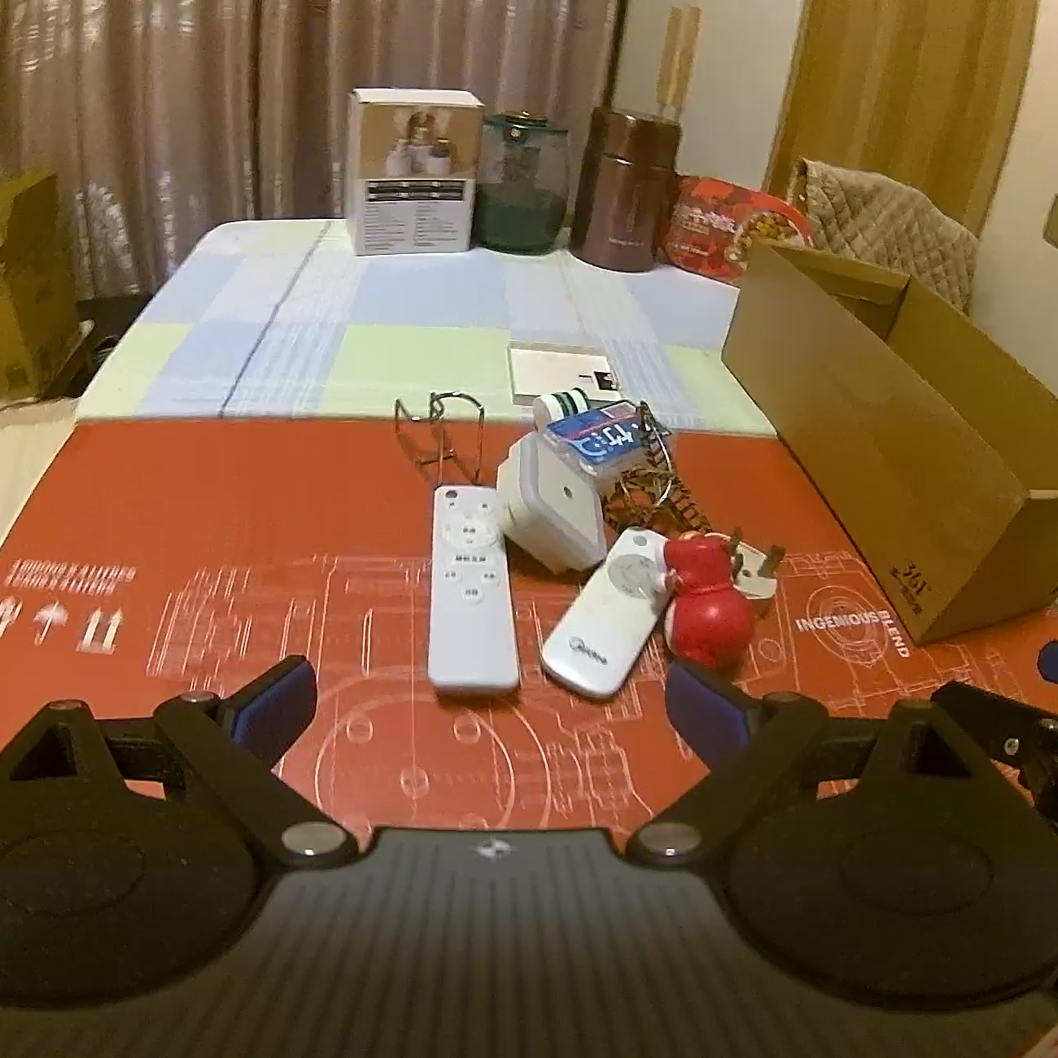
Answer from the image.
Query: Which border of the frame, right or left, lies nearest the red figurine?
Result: Right
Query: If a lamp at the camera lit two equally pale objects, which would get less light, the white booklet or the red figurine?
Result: The white booklet
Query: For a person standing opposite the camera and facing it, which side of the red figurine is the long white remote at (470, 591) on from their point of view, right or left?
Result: Right
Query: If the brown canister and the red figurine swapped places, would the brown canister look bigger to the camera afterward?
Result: Yes
